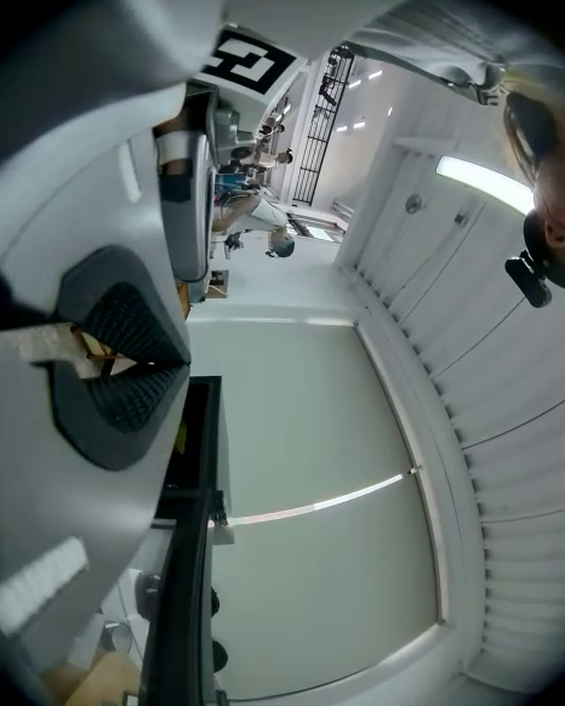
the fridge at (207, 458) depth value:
0.28 m
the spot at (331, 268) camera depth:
2.69 m
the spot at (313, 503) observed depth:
1.02 m
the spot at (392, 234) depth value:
1.89 m
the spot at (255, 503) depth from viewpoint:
0.96 m
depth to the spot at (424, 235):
1.47 m
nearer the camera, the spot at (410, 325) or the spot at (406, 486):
the spot at (406, 486)
